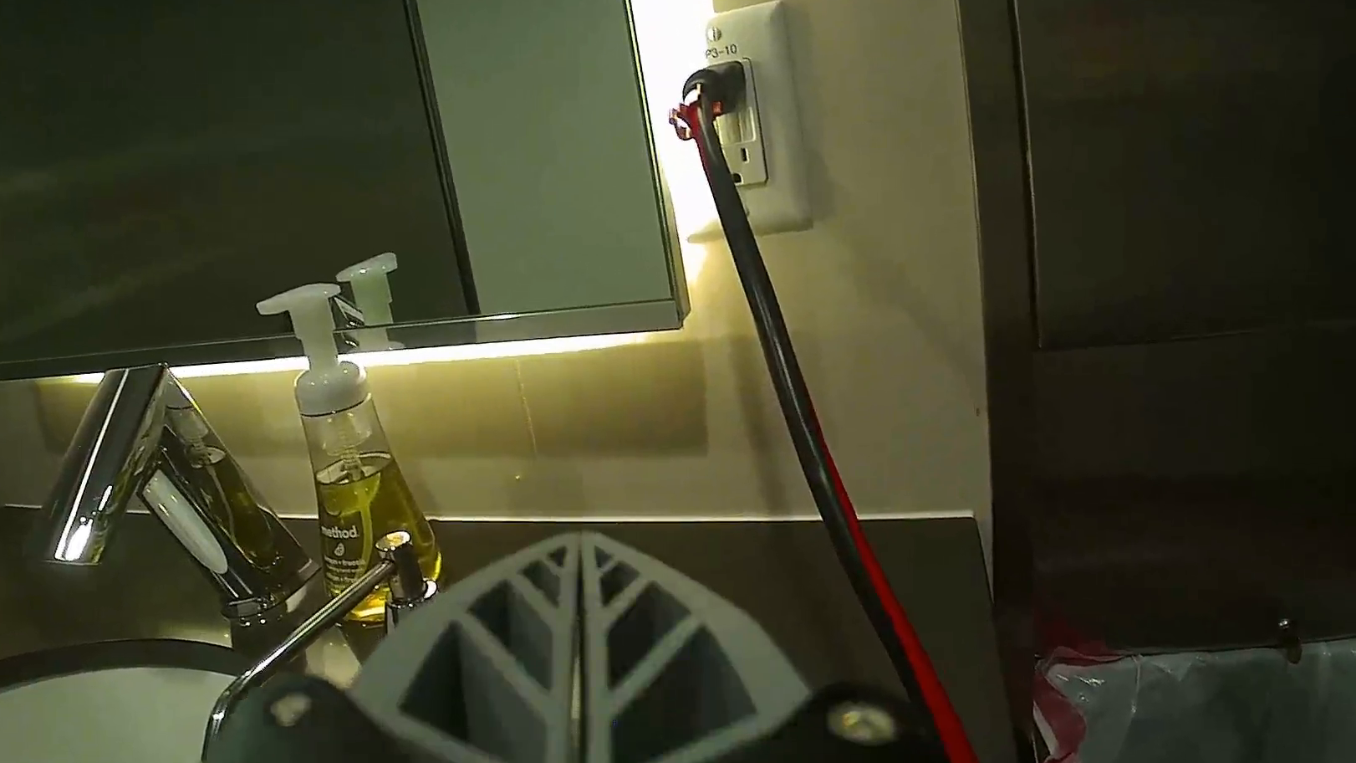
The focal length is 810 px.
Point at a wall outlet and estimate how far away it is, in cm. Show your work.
Position in the image: (764, 144)
Endpoints: (743, 8), (770, 231)
Size in pixels = sqrt((770 - 743)^2 + (231 - 8)^2) = 225 px
Physical size: about 12.0 cm
Depth = focal length * physical size / size in pixels = 810 * 12.0 / 225 = 43.2 cm
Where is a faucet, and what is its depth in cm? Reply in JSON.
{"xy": [140, 443], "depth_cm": 44.3}
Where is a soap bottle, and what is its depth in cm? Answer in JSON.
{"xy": [363, 501], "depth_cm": 47.9}
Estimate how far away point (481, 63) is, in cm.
42.1
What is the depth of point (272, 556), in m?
0.523
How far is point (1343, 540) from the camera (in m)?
0.419
